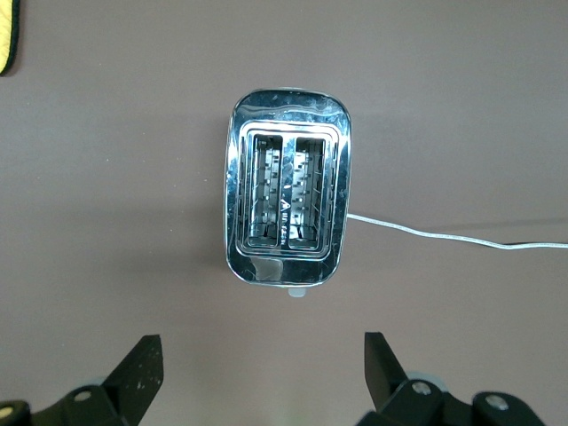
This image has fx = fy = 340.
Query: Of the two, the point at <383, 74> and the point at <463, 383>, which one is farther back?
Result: the point at <463, 383>
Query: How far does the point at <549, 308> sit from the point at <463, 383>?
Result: approx. 218 millimeters
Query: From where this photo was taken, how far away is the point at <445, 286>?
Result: approx. 638 millimeters
